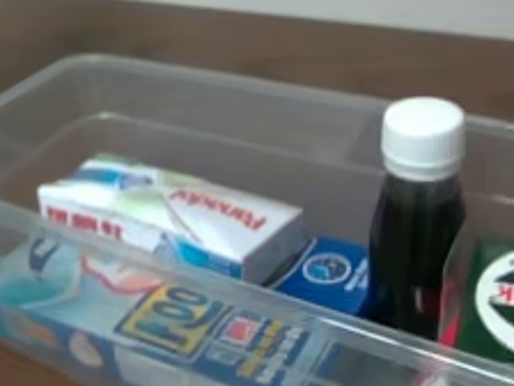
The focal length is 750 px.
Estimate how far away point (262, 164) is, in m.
0.364
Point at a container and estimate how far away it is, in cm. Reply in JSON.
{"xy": [283, 141], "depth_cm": 35.1}
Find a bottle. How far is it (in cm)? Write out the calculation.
Position in the image: (421, 217)
Edge pixels: (376, 211), (462, 221)
Size in pixels = sqrt((462 - 376)^2 + (221 - 211)^2) = 87 px
True size: about 3.3 cm
Depth = focal length * true size / size in pixels = 750 * 3.3 / 87 = 28.4 cm
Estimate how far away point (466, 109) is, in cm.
50.3
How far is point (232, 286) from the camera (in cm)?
23.4
